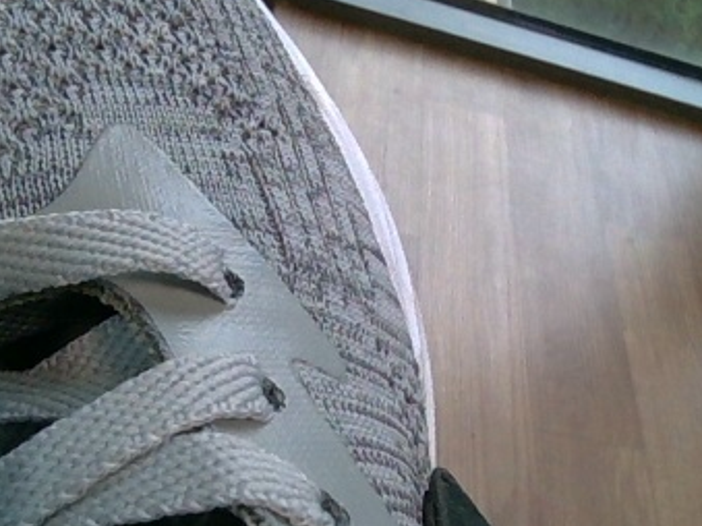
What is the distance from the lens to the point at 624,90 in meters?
1.158

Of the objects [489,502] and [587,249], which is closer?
[489,502]

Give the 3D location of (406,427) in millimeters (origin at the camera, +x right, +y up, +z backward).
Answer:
(6, -18, -90)

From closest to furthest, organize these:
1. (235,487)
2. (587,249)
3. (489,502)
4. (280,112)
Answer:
1. (235,487)
2. (280,112)
3. (489,502)
4. (587,249)

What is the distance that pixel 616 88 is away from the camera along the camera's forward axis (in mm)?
1157

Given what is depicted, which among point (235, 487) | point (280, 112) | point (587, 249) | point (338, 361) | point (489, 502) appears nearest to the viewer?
point (235, 487)

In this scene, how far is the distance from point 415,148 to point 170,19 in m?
0.866

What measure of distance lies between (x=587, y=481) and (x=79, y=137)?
0.688 metres

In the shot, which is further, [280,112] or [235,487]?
[280,112]

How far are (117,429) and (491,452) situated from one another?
0.664m

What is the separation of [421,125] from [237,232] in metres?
0.933

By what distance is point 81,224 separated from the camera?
0.248ft

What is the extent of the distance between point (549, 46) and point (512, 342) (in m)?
0.512

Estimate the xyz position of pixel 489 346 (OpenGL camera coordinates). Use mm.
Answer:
(131, -80, -778)

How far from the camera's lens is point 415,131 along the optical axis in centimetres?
98.8

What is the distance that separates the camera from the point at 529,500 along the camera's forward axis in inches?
26.67

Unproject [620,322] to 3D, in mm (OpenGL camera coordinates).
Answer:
(279, -62, -854)

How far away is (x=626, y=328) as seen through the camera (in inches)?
33.44

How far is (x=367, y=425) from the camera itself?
83 mm

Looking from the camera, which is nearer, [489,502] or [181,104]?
[181,104]

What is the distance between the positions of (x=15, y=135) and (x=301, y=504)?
0.053m

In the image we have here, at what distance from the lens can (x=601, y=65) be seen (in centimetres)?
113.2

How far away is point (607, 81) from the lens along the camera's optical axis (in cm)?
114.9
